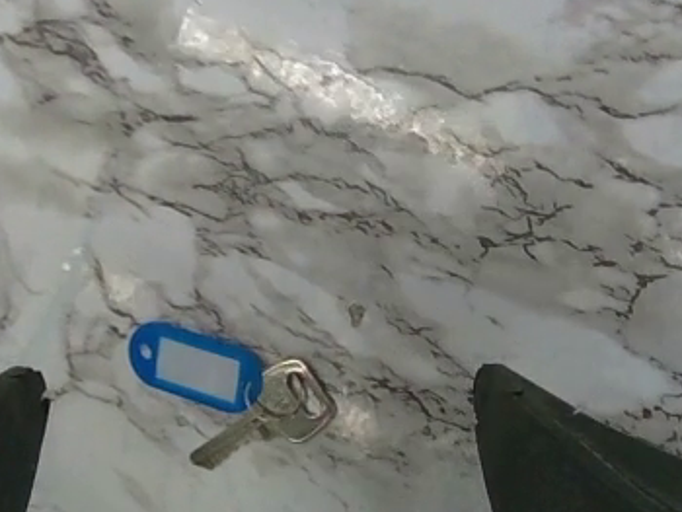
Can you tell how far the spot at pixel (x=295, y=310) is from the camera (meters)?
The camera is 0.235m from the spot at pixel (x=295, y=310).
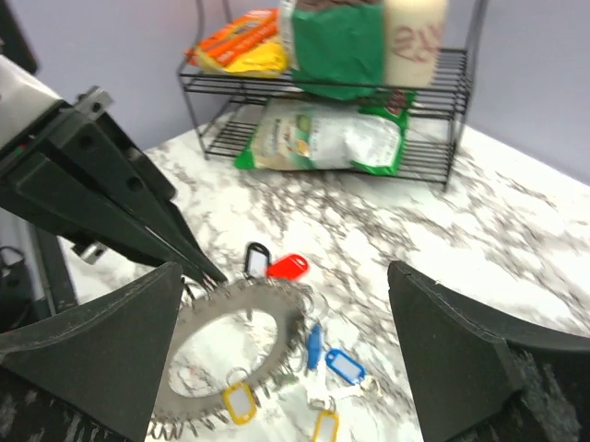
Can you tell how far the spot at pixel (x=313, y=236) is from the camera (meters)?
The camera is 0.532m from the spot at pixel (x=313, y=236).
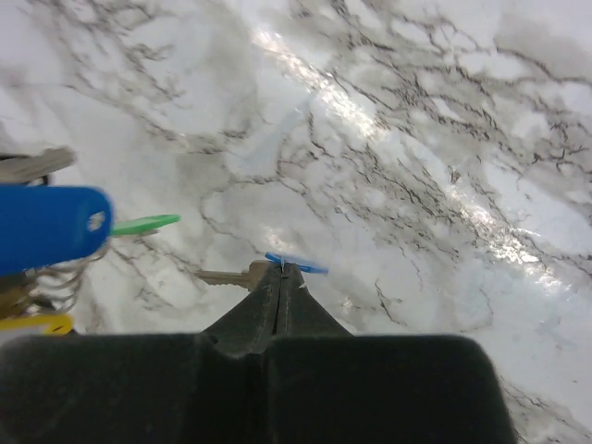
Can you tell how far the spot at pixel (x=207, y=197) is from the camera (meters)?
The camera is 0.247m from the spot at pixel (x=207, y=197).
